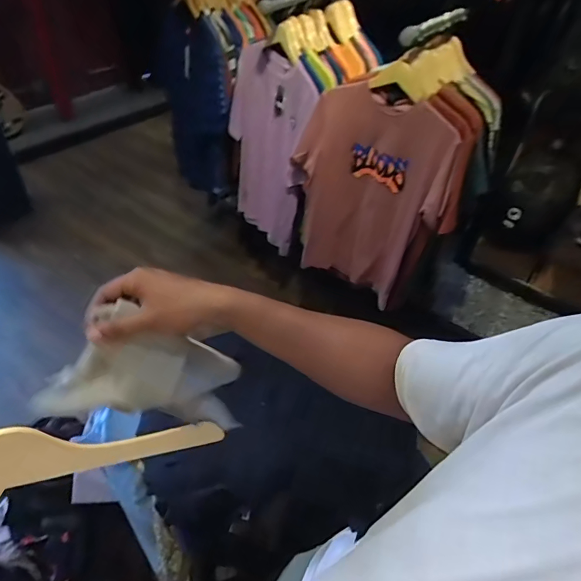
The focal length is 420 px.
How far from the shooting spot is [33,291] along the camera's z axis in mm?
2036

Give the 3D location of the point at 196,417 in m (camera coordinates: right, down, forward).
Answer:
(-0.117, 0.158, 0.529)

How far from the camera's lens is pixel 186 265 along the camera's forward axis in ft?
7.770

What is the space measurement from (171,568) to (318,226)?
45.15 inches

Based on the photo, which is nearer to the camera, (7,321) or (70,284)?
(7,321)

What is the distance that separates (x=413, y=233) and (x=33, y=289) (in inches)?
70.62

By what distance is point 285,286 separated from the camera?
2.067m

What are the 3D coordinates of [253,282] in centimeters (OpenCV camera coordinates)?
(-18.9, -4.0, 215.3)

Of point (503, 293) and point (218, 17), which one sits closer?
point (218, 17)

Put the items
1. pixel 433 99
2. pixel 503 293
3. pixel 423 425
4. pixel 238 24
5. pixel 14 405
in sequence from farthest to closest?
pixel 503 293, pixel 238 24, pixel 14 405, pixel 433 99, pixel 423 425

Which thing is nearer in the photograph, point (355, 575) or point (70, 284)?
point (355, 575)

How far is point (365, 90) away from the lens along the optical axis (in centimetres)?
118.1

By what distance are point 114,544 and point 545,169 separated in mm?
1864

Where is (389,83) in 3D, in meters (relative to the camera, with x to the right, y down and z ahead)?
(0.276, -0.574, 1.177)

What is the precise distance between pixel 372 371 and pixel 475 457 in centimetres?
17.6

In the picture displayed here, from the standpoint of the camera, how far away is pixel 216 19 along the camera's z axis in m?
1.663

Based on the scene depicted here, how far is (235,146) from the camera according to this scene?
1818 mm

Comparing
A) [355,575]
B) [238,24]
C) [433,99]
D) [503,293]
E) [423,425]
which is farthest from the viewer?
[503,293]

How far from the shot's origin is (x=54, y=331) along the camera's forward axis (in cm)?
194.9

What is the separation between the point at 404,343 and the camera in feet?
1.603

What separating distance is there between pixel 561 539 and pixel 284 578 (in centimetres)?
69.9

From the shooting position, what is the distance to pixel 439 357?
42.9 cm

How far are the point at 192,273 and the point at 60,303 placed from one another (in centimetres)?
65.3
